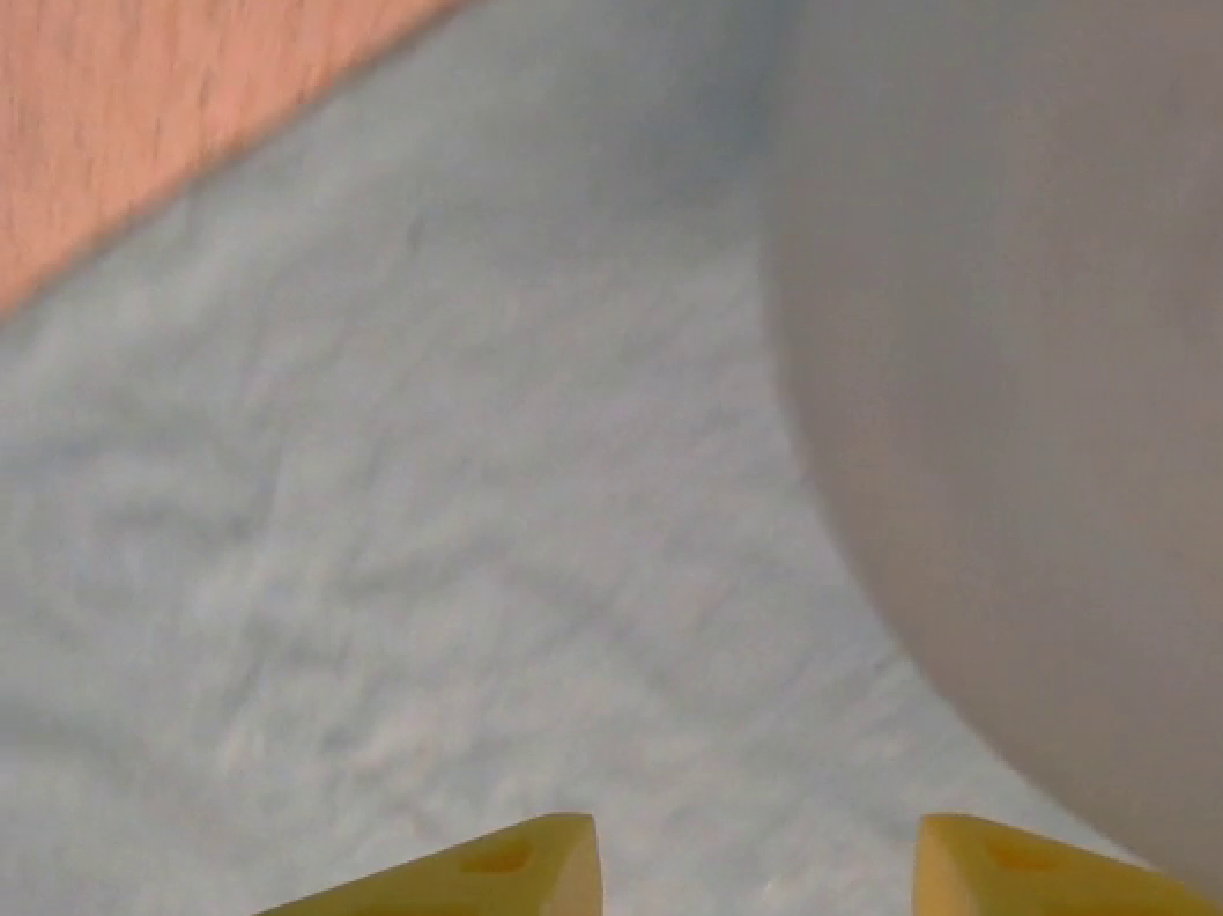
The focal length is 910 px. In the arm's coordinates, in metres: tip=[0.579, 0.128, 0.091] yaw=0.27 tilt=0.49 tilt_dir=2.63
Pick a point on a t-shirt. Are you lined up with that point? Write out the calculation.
T-shirt: at (463, 537)
Where the gripper would land: (902, 665)
Gap right in the image ≈ -0.094 m
Gap up in the image ≈ 0.020 m
Image right, in the arm's axes = (cos(yaw), sin(yaw)) = (cos(0.27), sin(0.27)) = (0.964, 0.267)
Image up, in the arm's axes = (-sin(yaw), cos(yaw)) = (-0.267, 0.964)
Move = gap right × image right + gap up × image up = -0.094 × (0.964, 0.267) + 0.020 × (-0.267, 0.964) = (-0.096, -0.006) m
Goal = tip + move = (0.579, 0.128) + (-0.096, -0.006) = (0.483, 0.122) m
Length of the move = √((-0.096)² + (-0.006)²) = 0.096 m
Lined up (within 0.02 m)? 0.096 ≥ 0.02, so no
